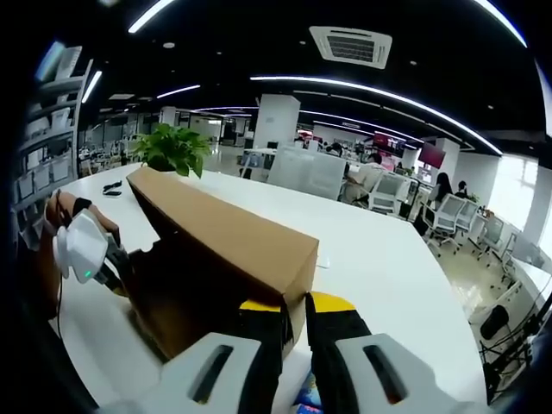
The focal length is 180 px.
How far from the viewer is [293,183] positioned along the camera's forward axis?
1.146 metres

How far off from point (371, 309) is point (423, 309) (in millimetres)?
163

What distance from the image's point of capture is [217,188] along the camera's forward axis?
0.896 m

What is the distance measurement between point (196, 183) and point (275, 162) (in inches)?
20.89

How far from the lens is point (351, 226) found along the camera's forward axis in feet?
2.374

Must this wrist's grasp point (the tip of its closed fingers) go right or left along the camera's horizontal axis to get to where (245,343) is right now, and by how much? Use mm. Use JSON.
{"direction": "left", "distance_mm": 28}

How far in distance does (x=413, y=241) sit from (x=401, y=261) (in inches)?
9.66

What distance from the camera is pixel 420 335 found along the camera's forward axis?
244 millimetres

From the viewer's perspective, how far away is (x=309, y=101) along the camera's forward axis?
5.005 metres

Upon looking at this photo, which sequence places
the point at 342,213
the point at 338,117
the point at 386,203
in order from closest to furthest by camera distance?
the point at 342,213
the point at 386,203
the point at 338,117

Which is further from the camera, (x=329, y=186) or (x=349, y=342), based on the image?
(x=329, y=186)

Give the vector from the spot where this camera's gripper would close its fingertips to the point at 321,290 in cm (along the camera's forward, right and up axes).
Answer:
(24.8, 6.2, -12.3)

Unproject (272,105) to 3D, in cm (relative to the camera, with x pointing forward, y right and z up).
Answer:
(511.3, -52.5, 335.1)

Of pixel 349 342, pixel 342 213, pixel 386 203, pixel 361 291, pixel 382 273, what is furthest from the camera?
pixel 386 203

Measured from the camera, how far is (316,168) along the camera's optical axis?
1097 millimetres

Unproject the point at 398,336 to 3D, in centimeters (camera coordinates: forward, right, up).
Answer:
(25.1, 22.2, -25.6)

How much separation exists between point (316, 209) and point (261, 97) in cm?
561.9

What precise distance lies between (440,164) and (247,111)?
548.9 centimetres

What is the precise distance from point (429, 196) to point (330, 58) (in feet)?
8.775

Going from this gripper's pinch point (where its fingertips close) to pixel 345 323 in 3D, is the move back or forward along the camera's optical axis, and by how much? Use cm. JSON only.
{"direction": "back", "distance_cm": 5.8}

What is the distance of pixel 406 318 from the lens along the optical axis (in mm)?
295

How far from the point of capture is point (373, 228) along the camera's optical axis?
0.745 metres

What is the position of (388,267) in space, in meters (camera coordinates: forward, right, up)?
(0.479, 0.307, -0.176)

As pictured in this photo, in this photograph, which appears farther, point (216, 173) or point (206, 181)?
point (216, 173)

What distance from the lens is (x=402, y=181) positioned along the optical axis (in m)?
2.272

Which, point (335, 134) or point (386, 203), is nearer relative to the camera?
point (386, 203)

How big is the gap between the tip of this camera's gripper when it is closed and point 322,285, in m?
0.296
